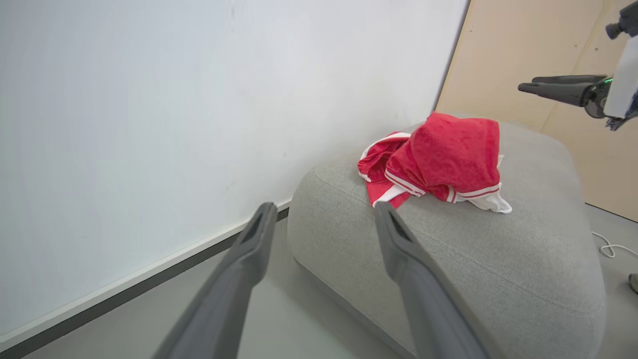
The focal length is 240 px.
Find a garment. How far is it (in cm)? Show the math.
Position in the image: (439, 161)
Edges: (360, 157), (498, 164)
Size in pixels = √((498 - 360)² + (164 - 157)²) = 138 px
Actual size ≈ 22.1 cm
Distance = focal length × actual size / size in pixels = 240 × 22.1 / 138 = 38.4 cm
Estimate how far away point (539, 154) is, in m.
0.600
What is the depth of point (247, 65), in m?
0.543
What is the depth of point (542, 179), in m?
0.492
